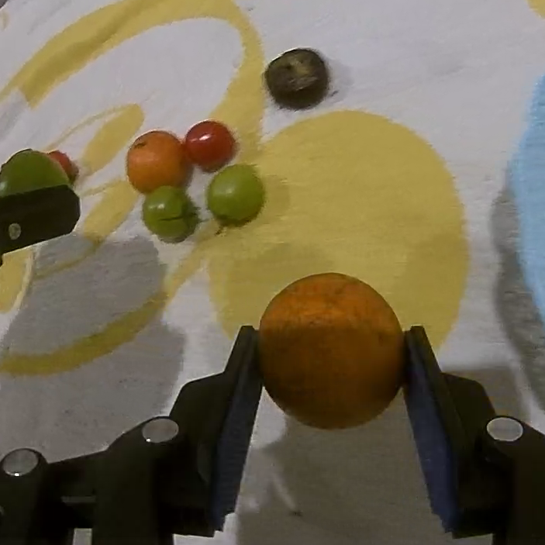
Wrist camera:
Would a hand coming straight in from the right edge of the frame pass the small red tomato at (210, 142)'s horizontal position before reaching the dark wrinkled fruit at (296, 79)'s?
no
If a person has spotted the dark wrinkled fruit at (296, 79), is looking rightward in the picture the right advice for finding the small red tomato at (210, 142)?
no
